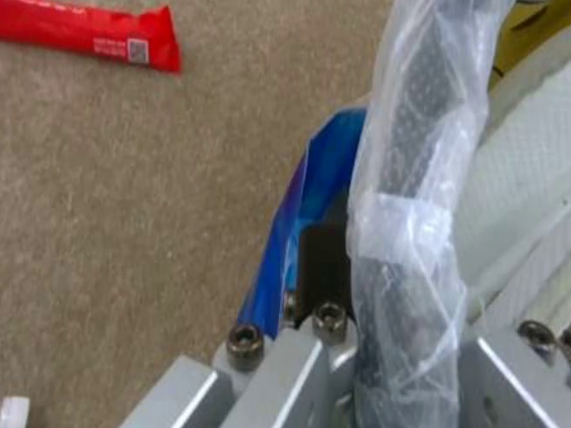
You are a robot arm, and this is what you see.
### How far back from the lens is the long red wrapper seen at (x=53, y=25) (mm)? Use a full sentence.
The camera sees the long red wrapper seen at (x=53, y=25) at a depth of 428 mm.

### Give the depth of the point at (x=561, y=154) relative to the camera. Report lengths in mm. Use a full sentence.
From the viewpoint of this photo, the point at (x=561, y=154) is 145 mm away.

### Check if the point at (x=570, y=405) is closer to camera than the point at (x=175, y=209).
yes

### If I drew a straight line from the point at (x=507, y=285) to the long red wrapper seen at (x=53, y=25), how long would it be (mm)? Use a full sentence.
The point at (x=507, y=285) and the long red wrapper seen at (x=53, y=25) are 446 mm apart.

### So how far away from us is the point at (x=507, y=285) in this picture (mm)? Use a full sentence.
Along the camera's viewing axis, the point at (x=507, y=285) is 138 mm out.

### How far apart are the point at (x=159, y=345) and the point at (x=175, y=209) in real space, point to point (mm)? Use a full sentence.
The estimated distance from the point at (x=175, y=209) to the point at (x=159, y=345) is 98 mm.

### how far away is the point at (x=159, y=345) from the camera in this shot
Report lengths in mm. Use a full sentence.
The camera depth at the point at (x=159, y=345) is 383 mm.

